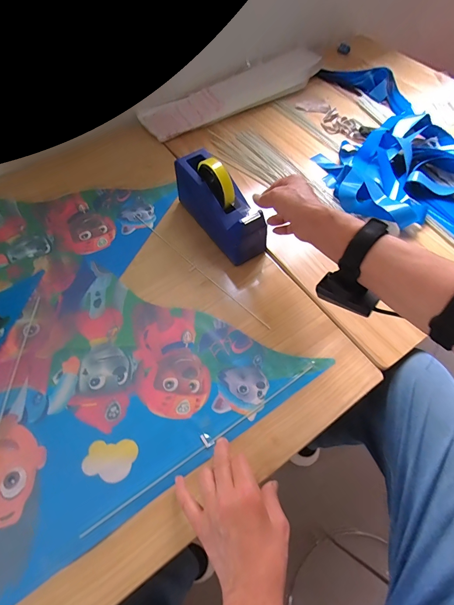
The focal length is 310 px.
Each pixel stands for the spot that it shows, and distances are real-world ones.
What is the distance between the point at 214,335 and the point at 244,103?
0.630m

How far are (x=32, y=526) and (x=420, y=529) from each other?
46.5 centimetres

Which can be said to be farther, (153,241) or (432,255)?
(153,241)

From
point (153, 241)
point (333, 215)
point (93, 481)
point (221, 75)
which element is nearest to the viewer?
point (333, 215)

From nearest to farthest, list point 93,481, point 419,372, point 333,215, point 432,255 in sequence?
point 432,255 < point 333,215 < point 93,481 < point 419,372

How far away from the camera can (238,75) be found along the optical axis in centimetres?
80.9

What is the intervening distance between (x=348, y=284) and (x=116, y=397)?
0.347m

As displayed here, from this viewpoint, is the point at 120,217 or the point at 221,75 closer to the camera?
the point at 120,217

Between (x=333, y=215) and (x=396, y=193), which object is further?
(x=396, y=193)

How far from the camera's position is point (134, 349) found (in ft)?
1.568

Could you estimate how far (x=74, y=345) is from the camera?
1.585 ft

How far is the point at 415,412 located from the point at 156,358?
378mm

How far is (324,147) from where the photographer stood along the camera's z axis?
27.41 inches

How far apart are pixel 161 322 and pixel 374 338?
0.333 metres

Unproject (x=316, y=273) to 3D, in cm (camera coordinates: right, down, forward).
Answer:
(15.5, -5.0, 53.6)

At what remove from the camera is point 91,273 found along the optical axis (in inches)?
21.55

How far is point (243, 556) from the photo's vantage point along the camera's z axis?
285mm

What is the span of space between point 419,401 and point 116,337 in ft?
1.484

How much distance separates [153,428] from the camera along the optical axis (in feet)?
1.386

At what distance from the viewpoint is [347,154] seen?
0.676 metres

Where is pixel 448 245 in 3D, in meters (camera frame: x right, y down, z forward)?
(0.403, -0.104, 0.568)

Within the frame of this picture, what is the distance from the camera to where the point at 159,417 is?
0.430m

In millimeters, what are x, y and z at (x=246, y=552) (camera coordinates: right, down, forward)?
(18, 231, 287)
